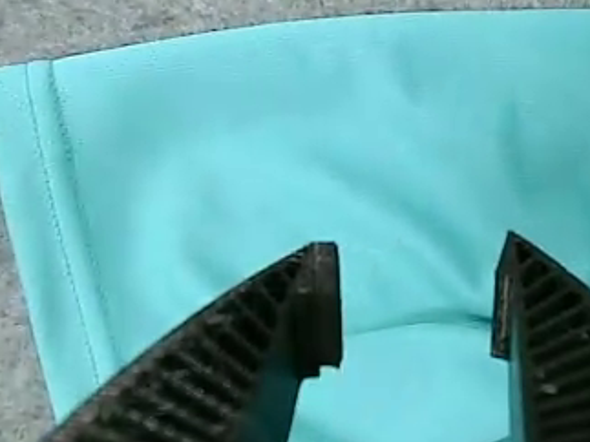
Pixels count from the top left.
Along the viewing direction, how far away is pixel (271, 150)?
0.261 m
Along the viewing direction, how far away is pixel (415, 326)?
0.248 m
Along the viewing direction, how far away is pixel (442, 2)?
0.289 m
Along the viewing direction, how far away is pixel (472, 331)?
0.249 m
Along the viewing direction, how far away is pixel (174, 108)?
0.265 m
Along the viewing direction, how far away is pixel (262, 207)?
0.257 m
